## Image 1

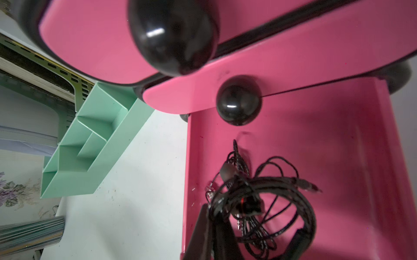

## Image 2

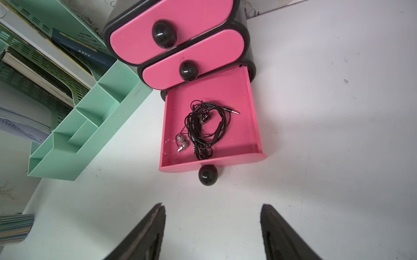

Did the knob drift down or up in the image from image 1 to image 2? up
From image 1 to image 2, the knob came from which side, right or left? right
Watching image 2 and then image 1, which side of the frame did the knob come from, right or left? left
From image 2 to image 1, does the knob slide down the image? yes
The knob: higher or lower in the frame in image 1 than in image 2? lower
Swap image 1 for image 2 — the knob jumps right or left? left
